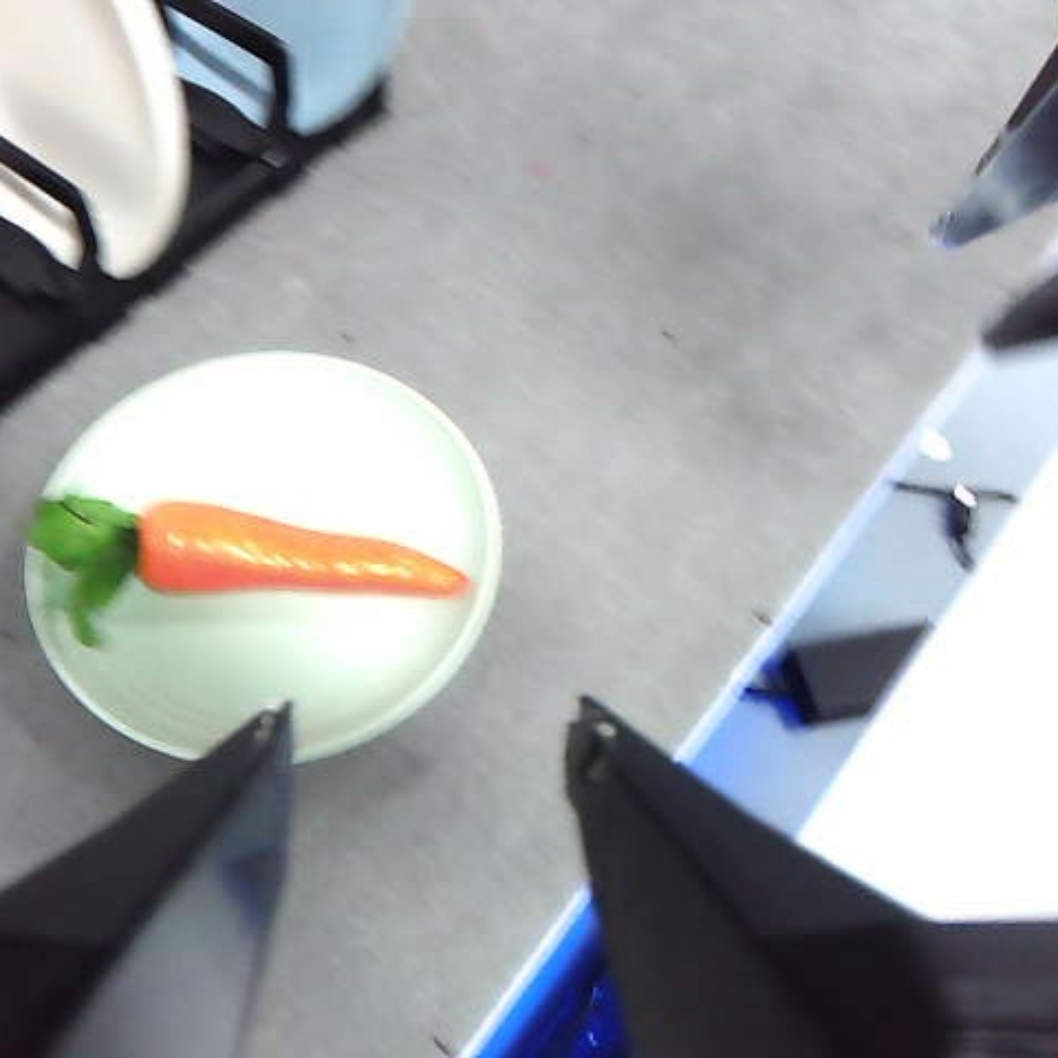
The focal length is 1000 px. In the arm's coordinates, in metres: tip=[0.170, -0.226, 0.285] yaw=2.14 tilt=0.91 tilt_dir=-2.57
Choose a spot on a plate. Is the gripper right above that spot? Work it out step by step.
Plate: at (320, 441)
Spot straight below the gripper: (441, 1001)
Offset right in the picture ~ -0.055 m
Offset up in the picture ~ 0.243 m
Picture right, in the arm's axes = (cos(yaw), sin(yaw)) = (cos(2.14), sin(2.14)) = (-0.539, 0.842)
Picture up, in the arm's axes = (-sin(yaw), cos(yaw)) = (-0.842, -0.539)
Move = offset right * picture right + offset up * picture up = -0.055 * (-0.539, 0.842) + 0.243 * (-0.842, -0.539) = (-0.175, -0.177) m
New position = tip + move = (0.170, -0.226) + (-0.175, -0.177) = (-0.005, -0.403) m
Length of the move = sqrt((-0.175)**2 + (-0.177)**2) = 0.249 m
Lined up (within 0.02 m)? 0.249 >= 0.02, so no
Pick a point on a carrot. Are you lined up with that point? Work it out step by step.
Carrot: at (179, 545)
Spot straight below the gripper: (441, 1001)
Offset right in the picture ~ -0.109 m
Offset up in the picture ~ 0.172 m
Picture right, in the arm's axes = (cos(yaw), sin(yaw)) = (cos(2.14), sin(2.14)) = (-0.539, 0.842)
Picture up, in the arm's axes = (-sin(yaw), cos(yaw)) = (-0.842, -0.539)
Move = offset right * picture right + offset up * picture up = -0.109 * (-0.539, 0.842) + 0.172 * (-0.842, -0.539) = (-0.086, -0.184) m
New position = tip + move = (0.170, -0.226) + (-0.086, -0.184) = (0.084, -0.410) m
Length of the move = sqrt((-0.086)**2 + (-0.184)**2) = 0.203 m
Lined up (within 0.02 m)? 0.203 >= 0.02, so no
